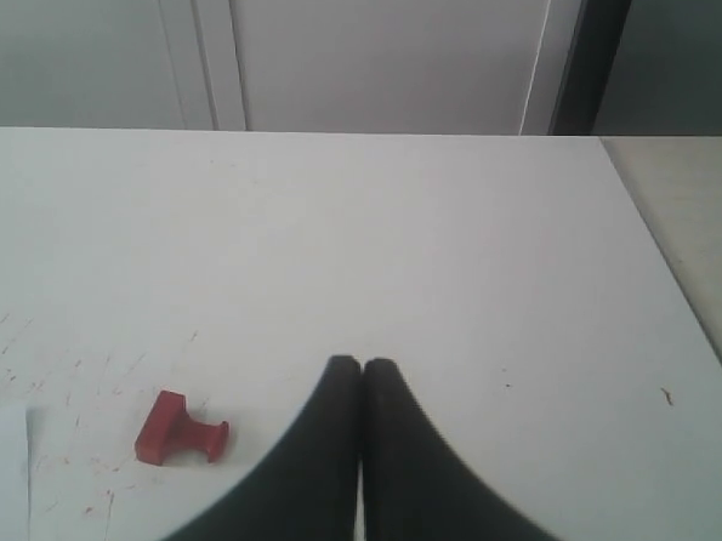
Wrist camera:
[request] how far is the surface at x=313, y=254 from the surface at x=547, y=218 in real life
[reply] I get 22.5cm.
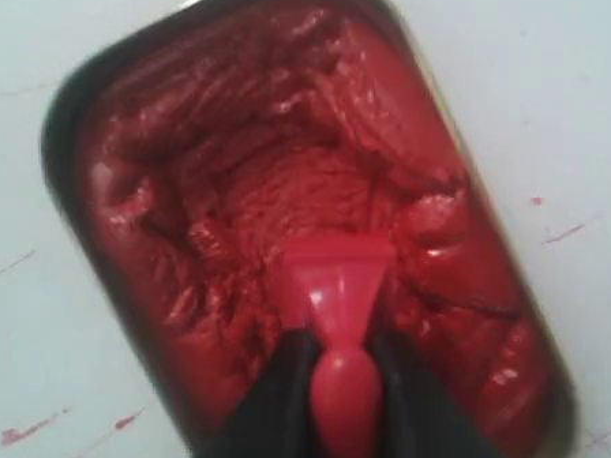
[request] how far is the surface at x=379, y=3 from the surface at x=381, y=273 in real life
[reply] I get 8.2cm.
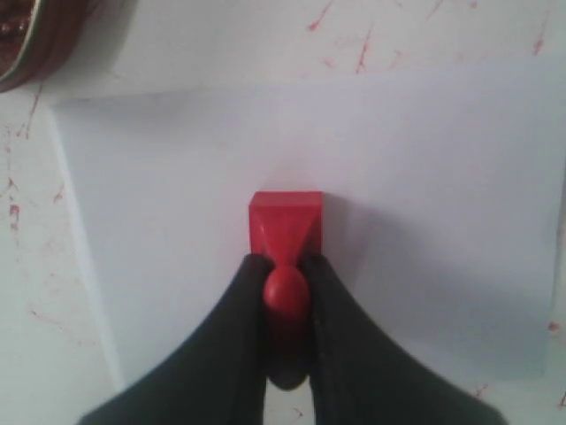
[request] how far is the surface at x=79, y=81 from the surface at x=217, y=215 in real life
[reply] I get 4.9cm.
